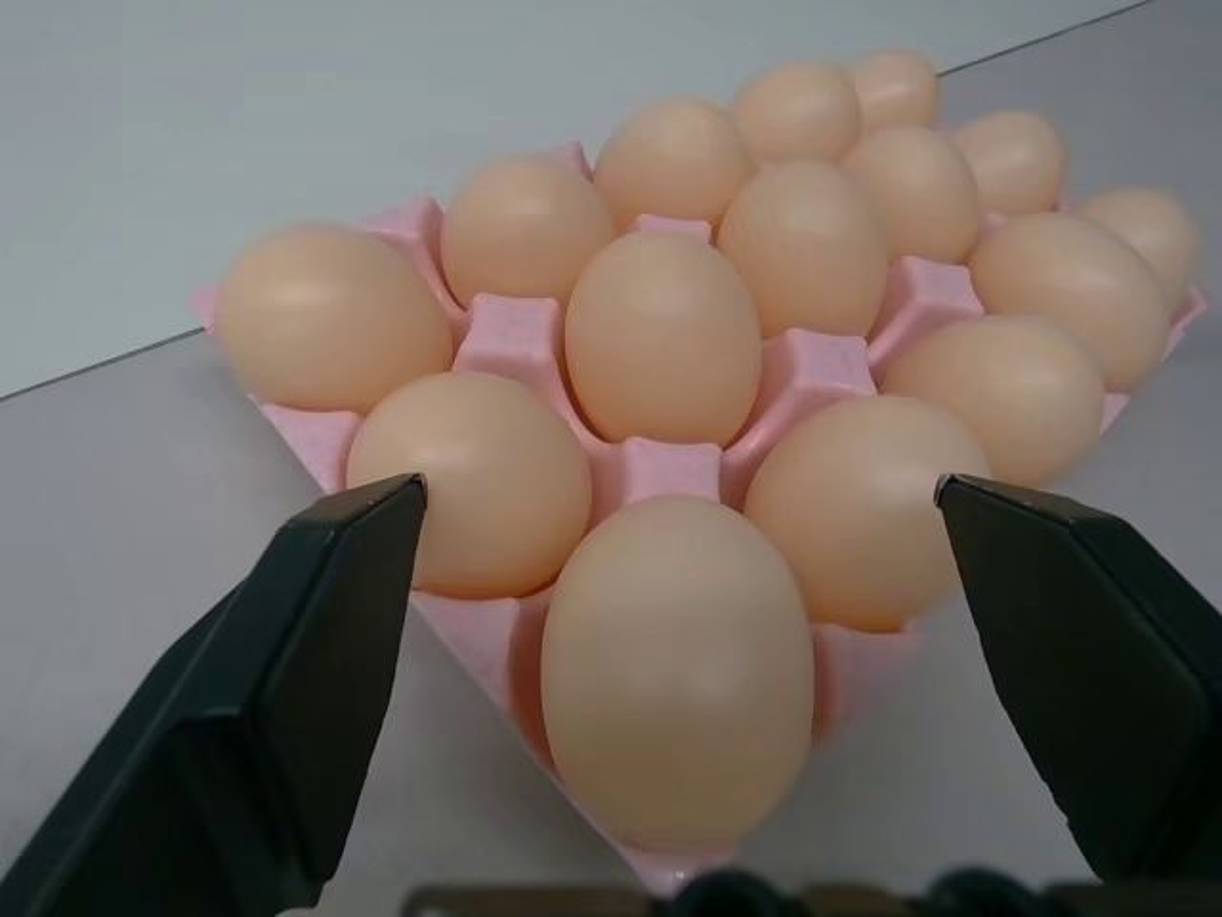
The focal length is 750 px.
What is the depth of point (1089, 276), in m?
0.161
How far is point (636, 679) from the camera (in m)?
0.087
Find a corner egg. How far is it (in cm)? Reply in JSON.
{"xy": [676, 671], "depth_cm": 8.6}
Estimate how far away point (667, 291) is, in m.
0.133
